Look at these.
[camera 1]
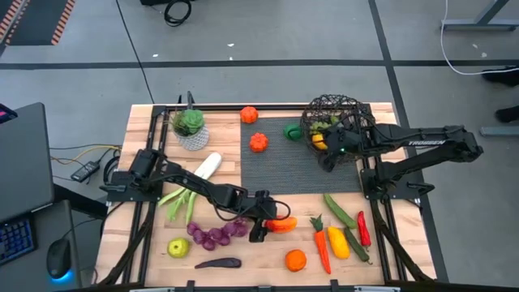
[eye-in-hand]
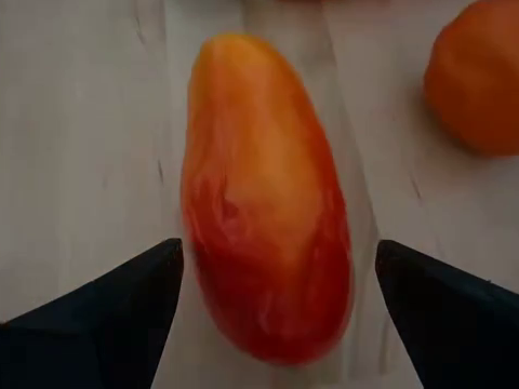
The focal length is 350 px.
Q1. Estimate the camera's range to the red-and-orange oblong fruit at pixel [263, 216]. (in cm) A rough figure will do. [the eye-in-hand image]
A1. about 10 centimetres

